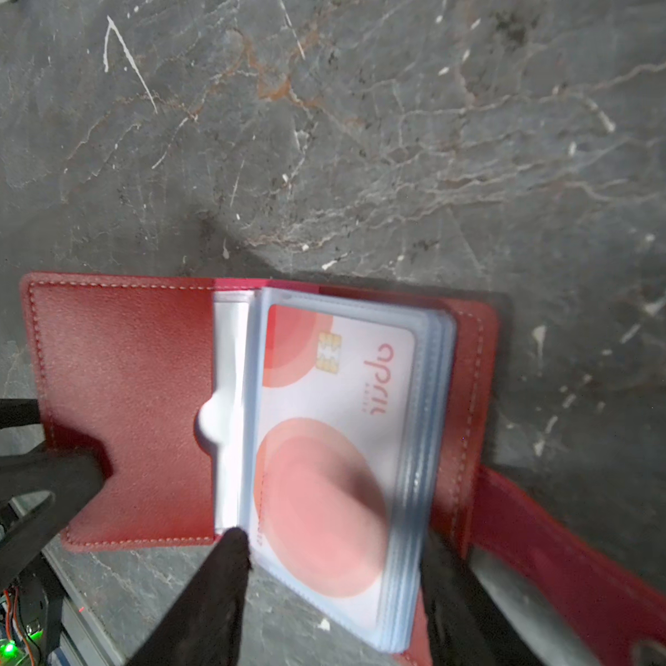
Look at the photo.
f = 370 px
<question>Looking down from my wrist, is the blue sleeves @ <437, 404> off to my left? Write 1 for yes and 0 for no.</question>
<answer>0</answer>
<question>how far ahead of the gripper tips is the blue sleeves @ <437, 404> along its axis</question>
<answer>1.7 cm</answer>
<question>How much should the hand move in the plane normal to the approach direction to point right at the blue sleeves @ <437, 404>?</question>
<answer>right 2.7 cm; up 2.8 cm</answer>
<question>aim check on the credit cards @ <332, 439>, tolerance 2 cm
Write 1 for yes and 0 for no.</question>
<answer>1</answer>
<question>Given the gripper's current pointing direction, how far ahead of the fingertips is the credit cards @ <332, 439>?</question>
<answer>2.6 cm</answer>
